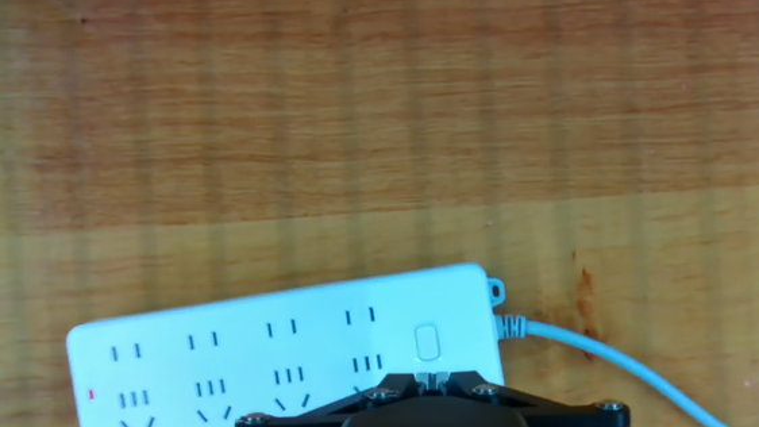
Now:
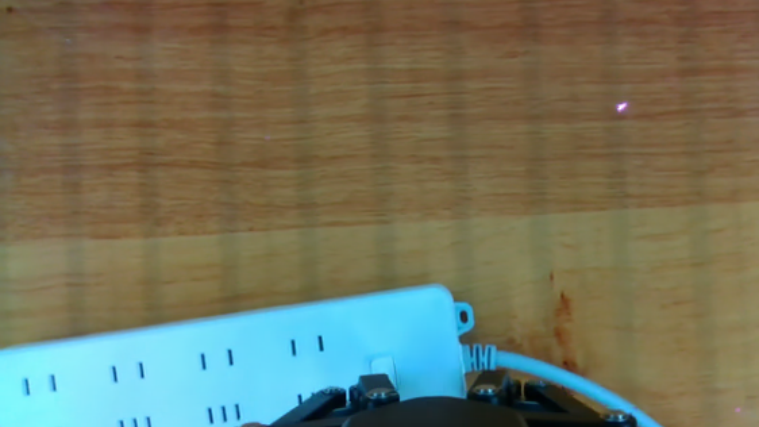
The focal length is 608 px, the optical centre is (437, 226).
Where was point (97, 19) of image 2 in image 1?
[163, 28]
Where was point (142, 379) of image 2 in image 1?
[215, 346]
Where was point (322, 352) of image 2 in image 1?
[373, 321]
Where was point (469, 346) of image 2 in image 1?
[501, 316]
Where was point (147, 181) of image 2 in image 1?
[211, 173]
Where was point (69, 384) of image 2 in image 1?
[151, 351]
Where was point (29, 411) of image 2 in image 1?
[117, 375]
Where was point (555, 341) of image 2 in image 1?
[578, 312]
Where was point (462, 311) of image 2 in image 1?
[494, 286]
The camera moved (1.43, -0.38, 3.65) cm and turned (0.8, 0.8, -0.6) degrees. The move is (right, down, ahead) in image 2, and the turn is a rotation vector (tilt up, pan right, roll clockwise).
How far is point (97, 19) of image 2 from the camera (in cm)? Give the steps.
Match in image 1: (163, 28)
Lens distortion: small
Without the rotation = (163, 28) rotated by (-0.8, -0.8, 0.6) degrees = (156, 33)
Shift in x = 156 − 97 = 59 px
Pixels from centre = 156 − 437 = -281 px
Depth = (focal length × move right − pixels from centre × move ahead) / shift = (608 × 1.43 − (-281) × 3.65) / 59 = (869.44 − (-1025.65)) / 59 = 1895.09 / 59 = 32.1 cm
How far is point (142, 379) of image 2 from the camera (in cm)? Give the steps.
Match in image 1: (215, 346)
Lens distortion: small
Without the rotation = (215, 346) rotated by (-0.8, -0.8, 0.6) degrees = (203, 353)
Shift in x = 203 − 142 = 61 px
Pixels from centre = 203 − 437 = -234 px
Depth = (focal length × move right − pixels from centre × move ahead) / shift = (608 × 1.43 − (-234) × 3.65) / 61 = (869.44 − (-854.1)) / 61 = 1723.54 / 61 = 28.3 cm
